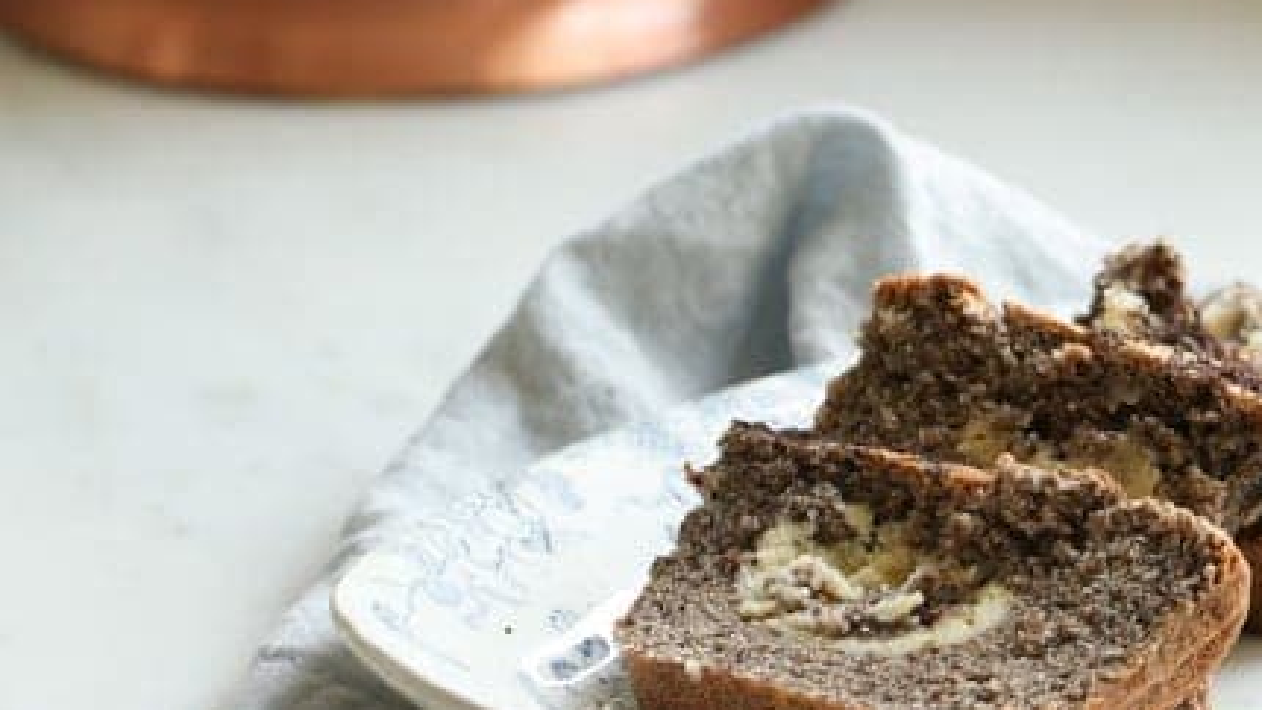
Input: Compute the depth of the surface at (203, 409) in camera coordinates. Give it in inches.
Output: 56.4 in.
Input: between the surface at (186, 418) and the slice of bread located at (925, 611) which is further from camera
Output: That's the surface at (186, 418).
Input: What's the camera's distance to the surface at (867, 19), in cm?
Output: Around 171.0 cm.
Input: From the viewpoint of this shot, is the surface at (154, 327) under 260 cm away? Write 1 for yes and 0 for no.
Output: 1
